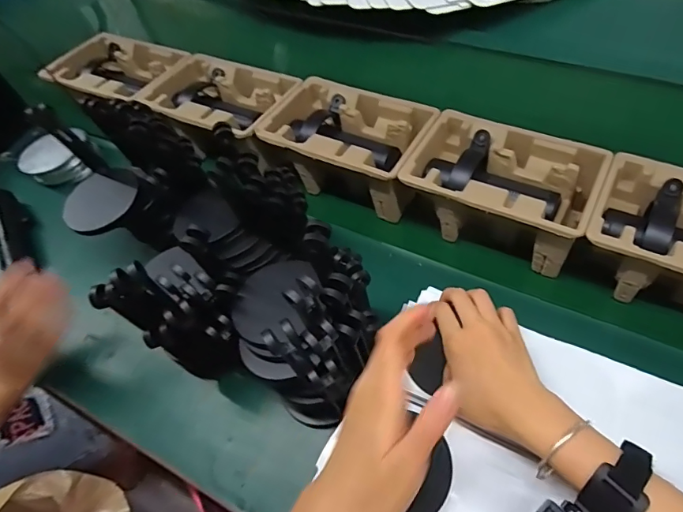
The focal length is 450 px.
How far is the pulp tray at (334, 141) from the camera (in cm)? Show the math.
Endpoints: (261, 117), (403, 162)
Physical size: about 21.8 cm
Apparent size = sqrt((403 - 261)^2 + (162 - 117)^2) = 149 px
Distance = focal length * physical size / apparent size = 450 * 21.8 / 149 = 65.8 cm
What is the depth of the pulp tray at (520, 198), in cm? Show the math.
Endpoints: (410, 155), (589, 220)
Physical size: about 24.7 cm
Apparent size = sqrt((589 - 410)^2 + (220 - 155)^2) = 190 px
Distance = focal length * physical size / apparent size = 450 * 24.7 / 190 = 58.5 cm
